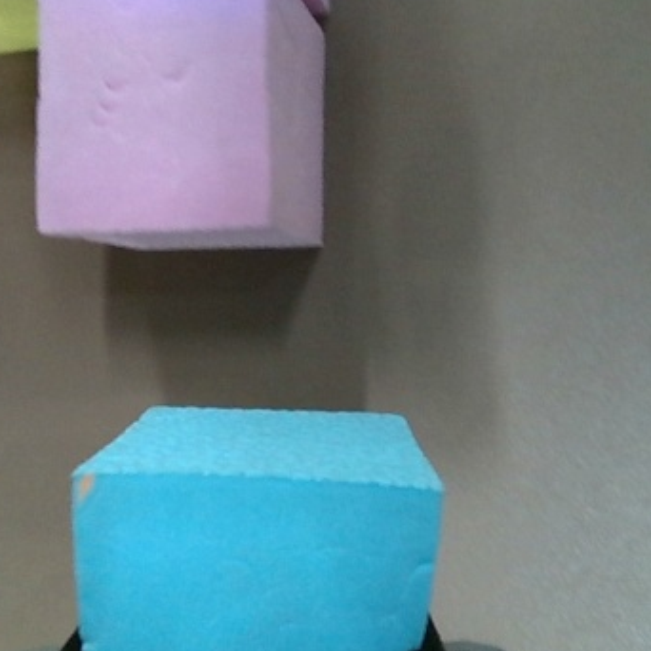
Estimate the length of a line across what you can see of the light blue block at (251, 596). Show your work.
Real size ≈ 5.4 cm
Edges: (78, 596), (429, 596)
Size in the image = 429 - 78 = 351 px
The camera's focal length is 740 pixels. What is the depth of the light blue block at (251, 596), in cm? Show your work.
Depth = focal length × real size / size in the image = 740 × 5.4 / 351 = 11.4 cm
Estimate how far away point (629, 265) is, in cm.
20.4
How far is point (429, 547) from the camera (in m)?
0.11
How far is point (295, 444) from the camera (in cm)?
13.4
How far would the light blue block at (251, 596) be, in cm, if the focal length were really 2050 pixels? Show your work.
Depth = focal length × real size / size in the image = 2050 × 5.4 / 351 = 31.5 cm
